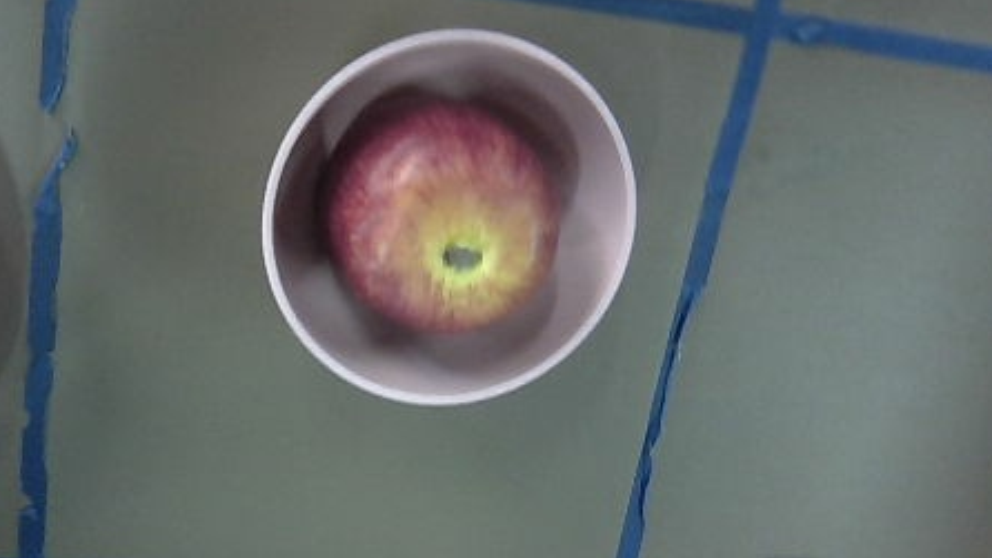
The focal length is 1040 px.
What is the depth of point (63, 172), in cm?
35.0
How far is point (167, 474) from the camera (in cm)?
39.1
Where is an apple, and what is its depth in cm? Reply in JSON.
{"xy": [439, 203], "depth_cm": 30.4}
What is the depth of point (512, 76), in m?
0.326
